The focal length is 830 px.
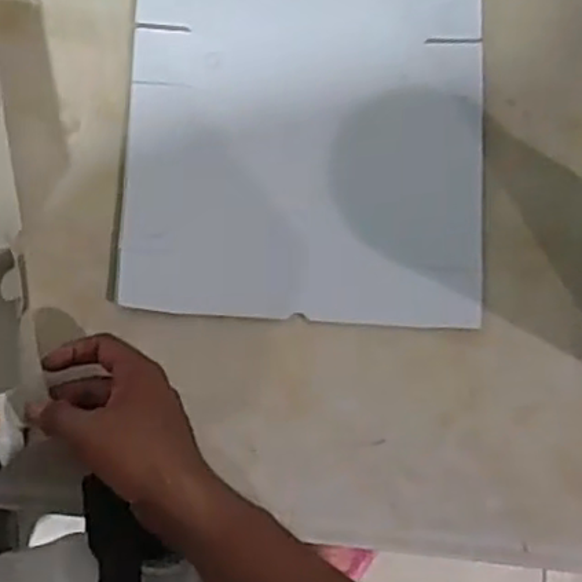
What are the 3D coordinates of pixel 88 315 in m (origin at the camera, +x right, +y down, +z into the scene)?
(-0.134, 0.016, 0.535)

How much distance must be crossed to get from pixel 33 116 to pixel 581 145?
0.374m

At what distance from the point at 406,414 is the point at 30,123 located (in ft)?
1.040

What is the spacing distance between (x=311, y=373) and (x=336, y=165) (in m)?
0.142

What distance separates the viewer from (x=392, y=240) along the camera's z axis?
568 mm

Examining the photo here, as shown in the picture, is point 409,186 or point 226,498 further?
point 409,186

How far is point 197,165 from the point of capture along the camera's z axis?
56.2 centimetres

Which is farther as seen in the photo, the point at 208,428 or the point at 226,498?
the point at 208,428

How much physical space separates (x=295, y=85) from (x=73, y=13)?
16.4cm

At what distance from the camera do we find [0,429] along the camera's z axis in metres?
0.473

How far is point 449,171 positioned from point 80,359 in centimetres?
27.4

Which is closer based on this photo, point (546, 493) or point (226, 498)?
point (226, 498)

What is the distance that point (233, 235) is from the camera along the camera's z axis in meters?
0.561

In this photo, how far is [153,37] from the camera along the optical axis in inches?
22.23

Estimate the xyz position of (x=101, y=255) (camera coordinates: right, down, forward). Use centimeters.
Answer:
(-12.8, -2.4, 54.4)

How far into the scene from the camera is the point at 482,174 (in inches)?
22.87

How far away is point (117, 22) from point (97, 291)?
18.9 centimetres

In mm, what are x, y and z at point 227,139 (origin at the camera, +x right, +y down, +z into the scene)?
(-44, -104, 566)

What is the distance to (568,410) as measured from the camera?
0.577 metres

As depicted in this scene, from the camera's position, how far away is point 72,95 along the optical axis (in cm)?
55.4

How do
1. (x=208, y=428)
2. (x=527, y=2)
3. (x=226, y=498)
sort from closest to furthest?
1. (x=226, y=498)
2. (x=208, y=428)
3. (x=527, y=2)

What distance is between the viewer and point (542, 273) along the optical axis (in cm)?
58.9

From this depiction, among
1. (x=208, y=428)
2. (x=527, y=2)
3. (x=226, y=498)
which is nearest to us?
(x=226, y=498)
